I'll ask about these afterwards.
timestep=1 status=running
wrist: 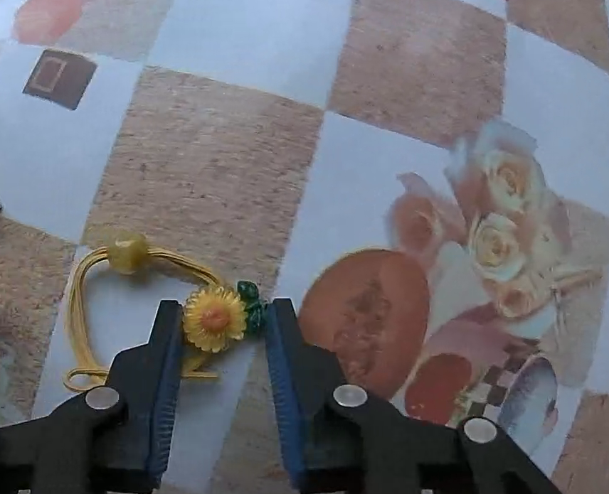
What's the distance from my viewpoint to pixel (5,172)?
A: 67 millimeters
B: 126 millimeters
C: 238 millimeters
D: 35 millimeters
B
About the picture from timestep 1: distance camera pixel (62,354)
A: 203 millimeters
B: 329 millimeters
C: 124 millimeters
C
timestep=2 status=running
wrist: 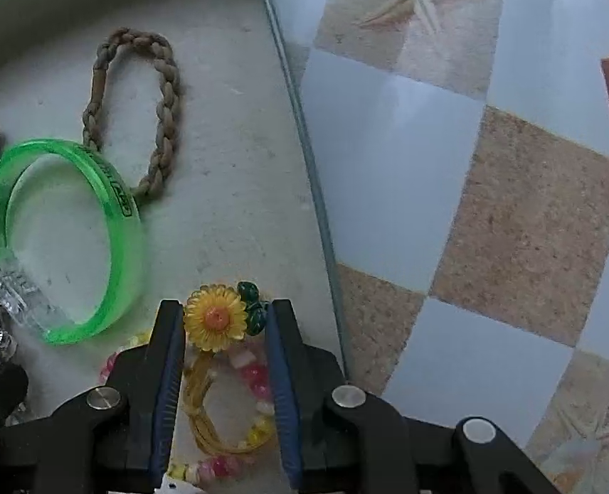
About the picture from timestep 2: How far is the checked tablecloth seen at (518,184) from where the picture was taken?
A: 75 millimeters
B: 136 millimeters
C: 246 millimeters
B
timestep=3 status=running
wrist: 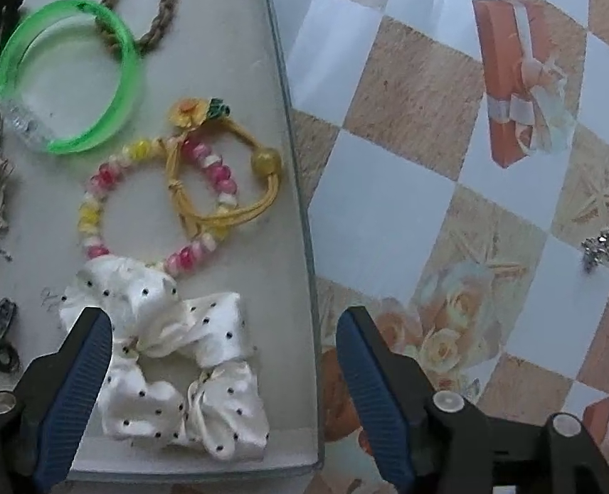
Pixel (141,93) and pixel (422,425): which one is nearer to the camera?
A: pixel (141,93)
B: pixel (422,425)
B
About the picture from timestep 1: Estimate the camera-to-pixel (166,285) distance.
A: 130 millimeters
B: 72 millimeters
A
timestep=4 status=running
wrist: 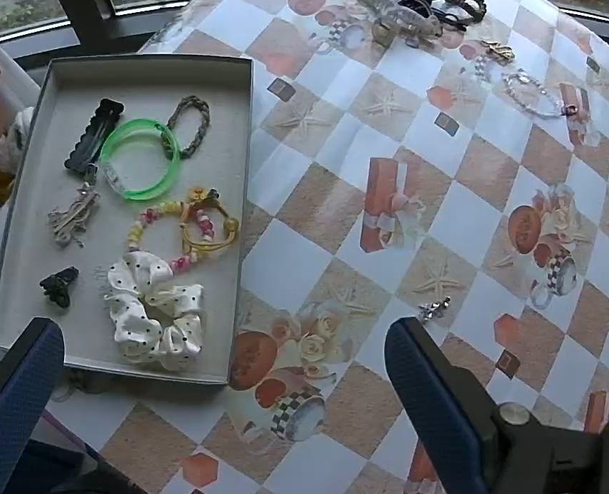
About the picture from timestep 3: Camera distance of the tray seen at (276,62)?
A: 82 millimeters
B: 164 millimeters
B
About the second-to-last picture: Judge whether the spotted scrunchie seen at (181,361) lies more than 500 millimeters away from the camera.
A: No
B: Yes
A
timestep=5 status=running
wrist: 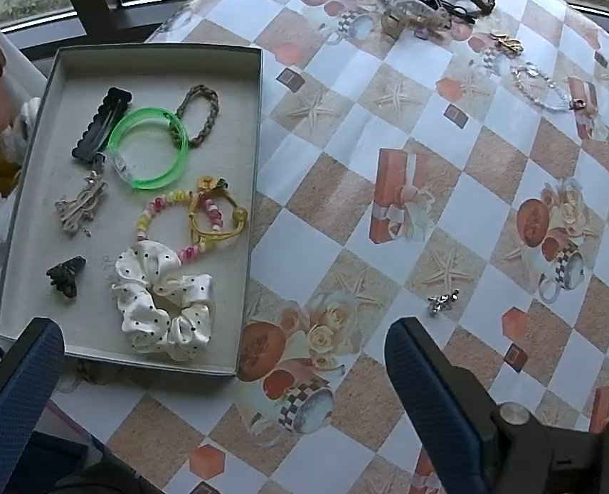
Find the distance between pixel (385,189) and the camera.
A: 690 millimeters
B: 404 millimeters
B
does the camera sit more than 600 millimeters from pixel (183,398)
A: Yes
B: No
B
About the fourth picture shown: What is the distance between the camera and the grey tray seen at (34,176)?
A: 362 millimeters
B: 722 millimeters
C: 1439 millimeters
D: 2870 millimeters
A
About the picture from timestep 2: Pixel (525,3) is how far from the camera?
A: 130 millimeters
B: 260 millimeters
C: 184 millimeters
A
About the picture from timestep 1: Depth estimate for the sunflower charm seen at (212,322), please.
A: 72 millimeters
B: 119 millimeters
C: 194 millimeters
B
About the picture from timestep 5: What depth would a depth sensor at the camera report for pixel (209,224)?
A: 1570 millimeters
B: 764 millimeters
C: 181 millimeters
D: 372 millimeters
D
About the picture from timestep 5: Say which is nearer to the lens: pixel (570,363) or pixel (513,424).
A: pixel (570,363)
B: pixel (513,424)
B
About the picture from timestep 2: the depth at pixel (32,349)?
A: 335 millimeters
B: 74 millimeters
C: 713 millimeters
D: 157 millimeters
D
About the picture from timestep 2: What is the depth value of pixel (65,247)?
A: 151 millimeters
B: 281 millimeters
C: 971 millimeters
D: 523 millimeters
A
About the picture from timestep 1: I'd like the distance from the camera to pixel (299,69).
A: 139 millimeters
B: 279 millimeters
A
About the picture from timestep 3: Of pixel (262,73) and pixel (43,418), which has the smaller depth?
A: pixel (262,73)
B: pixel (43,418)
B
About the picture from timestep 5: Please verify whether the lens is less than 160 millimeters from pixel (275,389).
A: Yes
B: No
B
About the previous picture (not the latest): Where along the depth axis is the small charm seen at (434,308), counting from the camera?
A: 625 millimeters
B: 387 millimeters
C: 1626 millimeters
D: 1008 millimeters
B
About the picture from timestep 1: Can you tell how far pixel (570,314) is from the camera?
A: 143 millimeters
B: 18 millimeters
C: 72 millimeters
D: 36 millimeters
A
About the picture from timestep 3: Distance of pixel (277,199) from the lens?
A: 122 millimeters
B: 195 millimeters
B
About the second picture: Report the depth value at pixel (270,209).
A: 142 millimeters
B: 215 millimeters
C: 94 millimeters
A
